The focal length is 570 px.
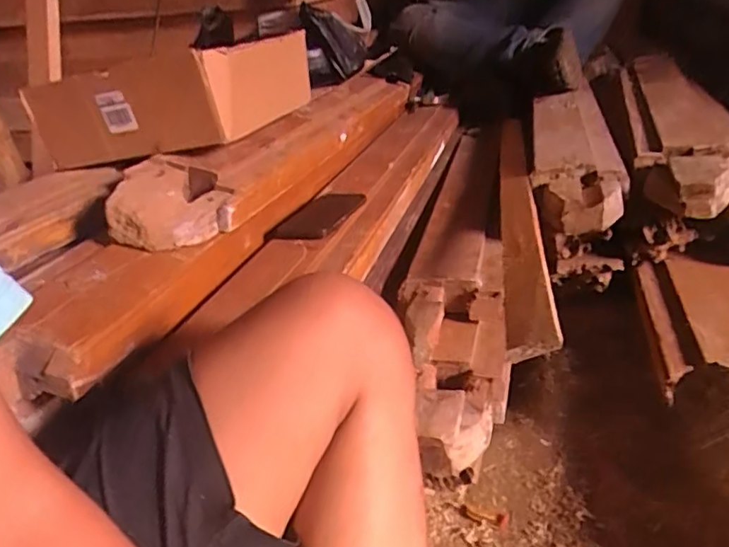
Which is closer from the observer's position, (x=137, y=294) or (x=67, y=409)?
(x=67, y=409)

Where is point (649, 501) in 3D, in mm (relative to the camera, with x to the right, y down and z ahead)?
(352, 281, 680)

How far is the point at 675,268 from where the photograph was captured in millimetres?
802

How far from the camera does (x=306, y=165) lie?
82.0 centimetres

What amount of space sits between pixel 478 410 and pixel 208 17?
2.621 feet

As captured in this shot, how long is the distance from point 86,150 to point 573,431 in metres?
0.774

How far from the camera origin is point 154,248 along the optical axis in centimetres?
58.7

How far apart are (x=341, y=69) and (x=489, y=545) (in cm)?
80.0

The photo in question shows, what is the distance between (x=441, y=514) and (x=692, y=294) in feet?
1.435

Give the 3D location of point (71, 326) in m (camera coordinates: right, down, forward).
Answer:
(-0.236, 0.043, 0.467)

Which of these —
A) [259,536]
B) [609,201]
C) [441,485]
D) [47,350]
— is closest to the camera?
[259,536]

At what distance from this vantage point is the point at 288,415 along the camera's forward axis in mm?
381

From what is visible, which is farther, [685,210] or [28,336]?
[685,210]

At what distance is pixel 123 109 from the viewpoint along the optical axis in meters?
0.678

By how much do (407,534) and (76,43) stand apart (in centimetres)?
172.6

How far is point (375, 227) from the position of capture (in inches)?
30.63

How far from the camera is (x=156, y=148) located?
0.695 m

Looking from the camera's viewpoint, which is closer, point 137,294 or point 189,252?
point 137,294

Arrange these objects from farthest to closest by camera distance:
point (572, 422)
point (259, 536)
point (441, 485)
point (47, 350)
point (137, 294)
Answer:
point (572, 422) > point (441, 485) > point (137, 294) > point (47, 350) > point (259, 536)

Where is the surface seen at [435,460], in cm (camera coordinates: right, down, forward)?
(7.0, 18.2, 54.7)

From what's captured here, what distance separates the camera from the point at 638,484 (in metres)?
0.708

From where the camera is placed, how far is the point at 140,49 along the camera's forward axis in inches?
59.42

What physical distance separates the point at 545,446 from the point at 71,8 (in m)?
1.647
